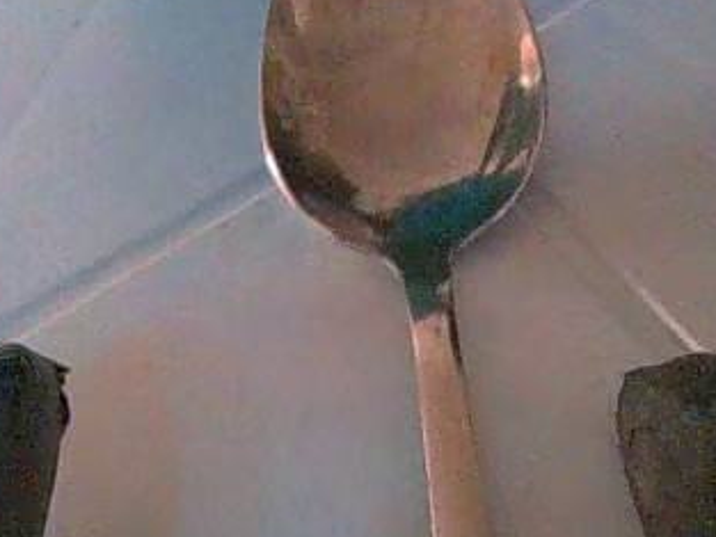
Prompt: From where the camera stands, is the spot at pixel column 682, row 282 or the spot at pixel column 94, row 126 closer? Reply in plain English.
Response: Between the spot at pixel column 682, row 282 and the spot at pixel column 94, row 126, the one closer to the camera is the spot at pixel column 682, row 282.

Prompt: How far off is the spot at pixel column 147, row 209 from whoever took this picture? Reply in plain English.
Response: The spot at pixel column 147, row 209 sits 139 mm from the camera.

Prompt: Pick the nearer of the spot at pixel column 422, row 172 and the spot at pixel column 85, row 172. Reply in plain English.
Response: Looking at the spot at pixel column 422, row 172 and the spot at pixel column 85, row 172, what sits nearer the lens is the spot at pixel column 422, row 172.

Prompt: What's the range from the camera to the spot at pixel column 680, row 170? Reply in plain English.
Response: The z-distance from the camera to the spot at pixel column 680, row 170 is 131 mm.

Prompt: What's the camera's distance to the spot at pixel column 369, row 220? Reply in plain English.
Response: The distance between the camera and the spot at pixel column 369, row 220 comes out to 123 mm.

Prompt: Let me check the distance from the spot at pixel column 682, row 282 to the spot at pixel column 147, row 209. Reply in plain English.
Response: Taking depth into account, the spot at pixel column 682, row 282 and the spot at pixel column 147, row 209 are 76 mm apart.

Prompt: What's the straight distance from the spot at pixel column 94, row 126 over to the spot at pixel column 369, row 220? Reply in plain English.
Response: The segment joining the spot at pixel column 94, row 126 and the spot at pixel column 369, row 220 has a length of 57 mm.

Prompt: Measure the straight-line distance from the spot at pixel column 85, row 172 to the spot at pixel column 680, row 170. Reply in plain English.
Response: The straight-line distance between the spot at pixel column 85, row 172 and the spot at pixel column 680, row 170 is 89 mm.

